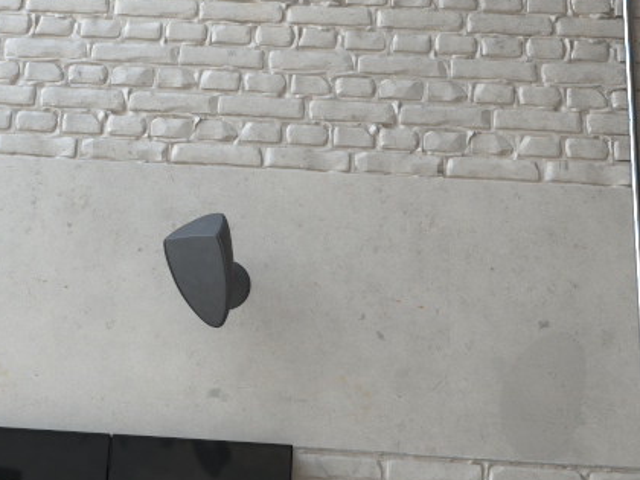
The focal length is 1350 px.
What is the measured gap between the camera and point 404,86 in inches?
158

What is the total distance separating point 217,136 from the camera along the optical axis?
396 centimetres

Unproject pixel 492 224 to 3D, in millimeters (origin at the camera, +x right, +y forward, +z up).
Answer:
(492, 3928, 47)

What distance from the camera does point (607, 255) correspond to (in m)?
3.92

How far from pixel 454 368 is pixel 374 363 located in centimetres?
22

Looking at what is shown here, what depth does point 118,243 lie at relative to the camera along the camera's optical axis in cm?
387

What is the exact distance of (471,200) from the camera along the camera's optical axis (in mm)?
3943

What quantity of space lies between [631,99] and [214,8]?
1.27 m

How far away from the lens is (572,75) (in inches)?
160

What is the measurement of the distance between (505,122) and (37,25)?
4.72ft

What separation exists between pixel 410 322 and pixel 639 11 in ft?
3.93

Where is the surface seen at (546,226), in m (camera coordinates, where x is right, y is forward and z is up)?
(0.64, 3.93, 0.04)

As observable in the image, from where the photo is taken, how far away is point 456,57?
13.3 feet

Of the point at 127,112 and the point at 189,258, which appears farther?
the point at 127,112

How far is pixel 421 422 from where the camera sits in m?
3.78

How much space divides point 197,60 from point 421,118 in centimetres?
69

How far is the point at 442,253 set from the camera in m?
3.90

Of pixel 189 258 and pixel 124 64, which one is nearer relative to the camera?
pixel 189 258

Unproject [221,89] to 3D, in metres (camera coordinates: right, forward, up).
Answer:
(-0.29, 4.00, 0.45)

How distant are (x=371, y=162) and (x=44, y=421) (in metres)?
1.18

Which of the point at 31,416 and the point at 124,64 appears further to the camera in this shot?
the point at 124,64
